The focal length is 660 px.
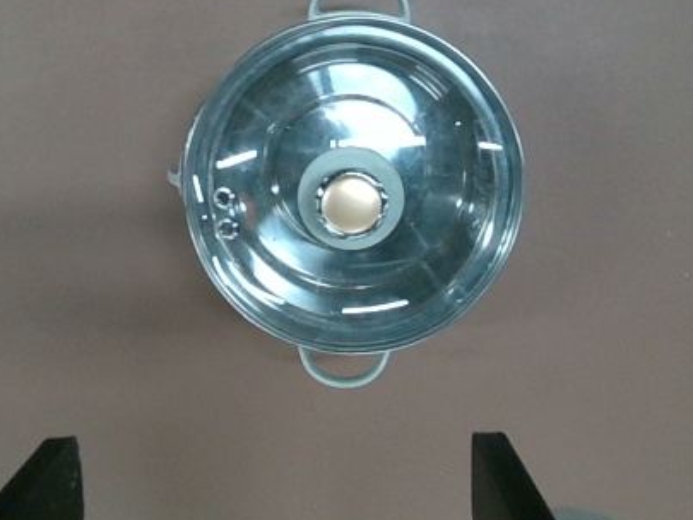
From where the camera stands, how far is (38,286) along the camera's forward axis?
620 mm

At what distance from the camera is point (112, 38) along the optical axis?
1.852 ft

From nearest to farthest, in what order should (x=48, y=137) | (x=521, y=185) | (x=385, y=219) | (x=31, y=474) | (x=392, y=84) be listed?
1. (x=31, y=474)
2. (x=385, y=219)
3. (x=521, y=185)
4. (x=392, y=84)
5. (x=48, y=137)

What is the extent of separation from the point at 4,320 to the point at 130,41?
294mm

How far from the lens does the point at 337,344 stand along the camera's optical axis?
489 millimetres

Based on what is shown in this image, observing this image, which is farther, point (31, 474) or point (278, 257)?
point (278, 257)

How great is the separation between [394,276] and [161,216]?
227 mm

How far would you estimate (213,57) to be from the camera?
56.9 cm

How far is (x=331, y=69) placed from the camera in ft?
1.63

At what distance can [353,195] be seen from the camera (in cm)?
41.7

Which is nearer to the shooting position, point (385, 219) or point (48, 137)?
point (385, 219)

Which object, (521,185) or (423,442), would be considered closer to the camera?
(521,185)

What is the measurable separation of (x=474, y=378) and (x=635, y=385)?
5.97 inches

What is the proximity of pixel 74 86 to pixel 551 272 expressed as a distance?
0.47m

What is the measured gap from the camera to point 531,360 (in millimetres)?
638

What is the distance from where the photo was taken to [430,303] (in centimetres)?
50.3

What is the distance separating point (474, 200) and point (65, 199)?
1.215ft

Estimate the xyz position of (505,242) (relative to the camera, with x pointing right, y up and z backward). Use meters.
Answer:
(0.113, 0.014, -0.477)

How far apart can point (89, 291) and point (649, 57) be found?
1.802ft

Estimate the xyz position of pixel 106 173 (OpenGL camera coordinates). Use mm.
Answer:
(-220, 80, -594)

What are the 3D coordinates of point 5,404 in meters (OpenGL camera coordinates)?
(-0.335, -0.142, -0.649)

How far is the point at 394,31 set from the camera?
0.45 meters

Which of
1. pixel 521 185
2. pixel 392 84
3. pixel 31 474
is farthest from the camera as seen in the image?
pixel 392 84
